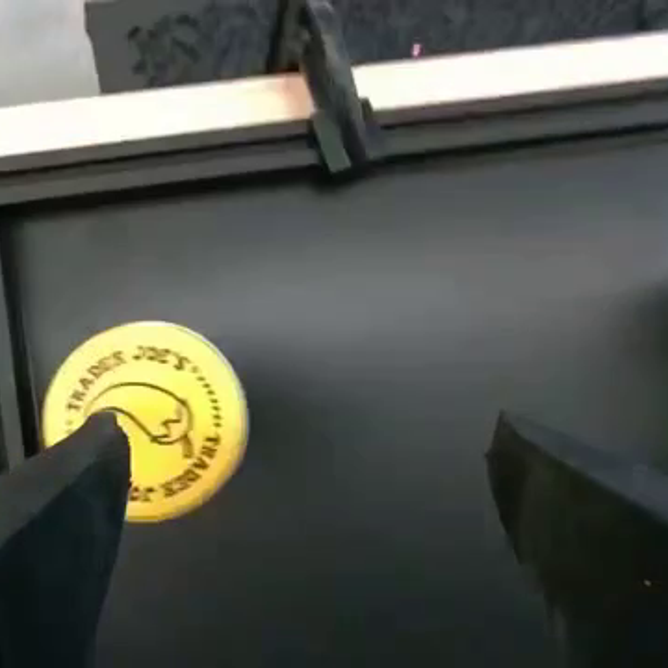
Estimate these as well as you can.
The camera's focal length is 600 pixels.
Q1. distance from fingertips to the yellow lid located at [145, 425]?
(a) 0.9 inches
(b) 1.9 inches
A1. (b)

